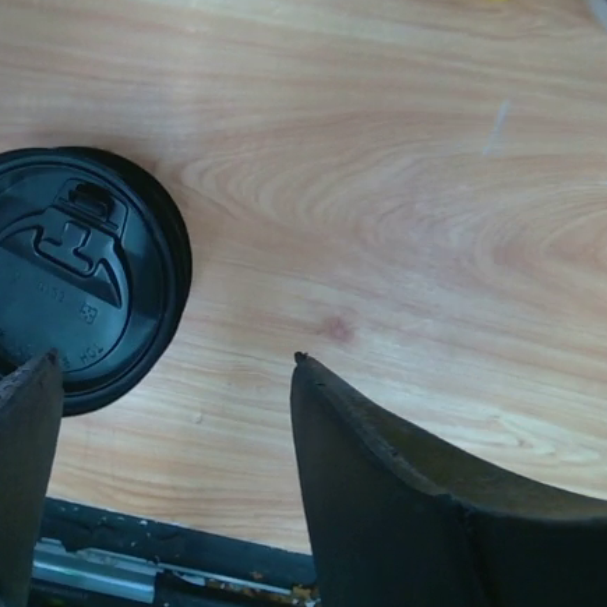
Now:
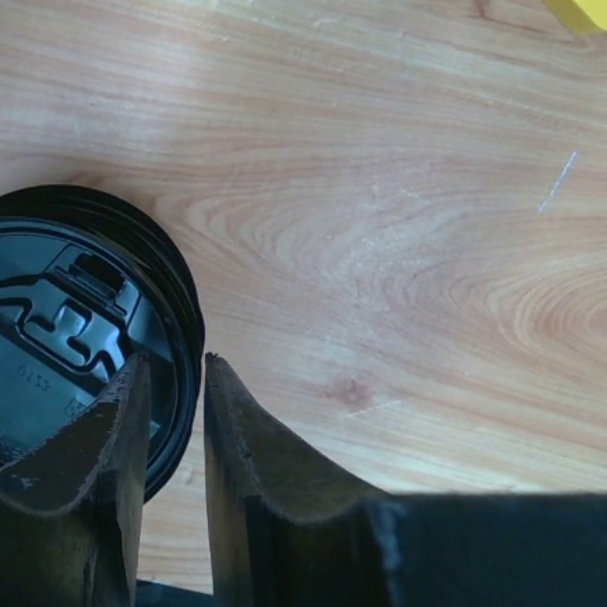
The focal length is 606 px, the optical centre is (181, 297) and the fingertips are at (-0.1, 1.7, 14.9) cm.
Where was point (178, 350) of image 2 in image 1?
[167, 255]
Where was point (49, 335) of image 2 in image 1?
[58, 249]
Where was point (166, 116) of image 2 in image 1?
[161, 95]
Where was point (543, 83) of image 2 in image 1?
[470, 44]
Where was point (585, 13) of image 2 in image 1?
out of view
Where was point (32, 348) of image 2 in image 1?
[47, 264]
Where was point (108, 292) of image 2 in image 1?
[101, 210]
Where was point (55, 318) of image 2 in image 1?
[61, 234]
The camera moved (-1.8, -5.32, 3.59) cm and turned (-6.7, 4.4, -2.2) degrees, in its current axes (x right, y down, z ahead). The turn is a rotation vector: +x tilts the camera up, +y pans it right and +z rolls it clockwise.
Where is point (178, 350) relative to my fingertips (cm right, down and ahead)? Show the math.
Match in image 1: (167, 255)
Lens distortion: small
Corrected for the turn = (167, 255) rotated by (6.7, -4.4, 2.2) degrees = (123, 181)
Disparity in y = 181 - 350 = -169 px
Pixels from centre = 181 - 297 = -116 px
Depth = (focal length * move down - pixels from centre * move ahead) / disparity = (606 * (-5.32) - (-116) * 3.59) / (-169) = (-3223.92 - (-416.44)) / (-169) = -2807.48 / (-169) = 16.6 cm
Right of the camera = (x - centre x) * depth / focal length = (178 - 181) * 16.6 / 606 = -0.1 cm
Down from the camera = (y - centre y) * depth / focal length = (350 - 297) * 16.6 / 606 = 1.5 cm
From the fingertips = (right, down, depth) - fingertips = (-0.1, 1.5, 16.6) - (-0.1, 1.7, 14.9) = (0.0, -0.2, 1.7) cm
Between the fingers? maybe
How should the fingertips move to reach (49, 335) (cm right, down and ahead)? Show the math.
Match in image 1: (58, 249)
Lens distortion: small
Corrected for the turn = (58, 249) rotated by (6.7, -4.4, 2.2) degrees = (10, 169)
Disparity in y = 169 - 335 = -166 px
Pixels from centre = 169 - 297 = -128 px
Depth = (focal length * move down - pixels from centre * move ahead) / disparity = (606 * (-5.32) - (-128) * 3.59) / (-166) = (-3223.92 - (-459.52)) / (-166) = -2764.4 / (-166) = 16.7 cm
Right of the camera = (x - centre x) * depth / focal length = (49 - 181) * 16.7 / 606 = -3.6 cm
Down from the camera = (y - centre y) * depth / focal length = (335 - 297) * 16.7 / 606 = 1.0 cm
From the fingertips = (right, down, depth) - fingertips = (-3.6, 1.0, 16.7) - (-0.1, 1.7, 14.9) = (-3.5, -0.7, 1.8) cm
Between the fingers? no
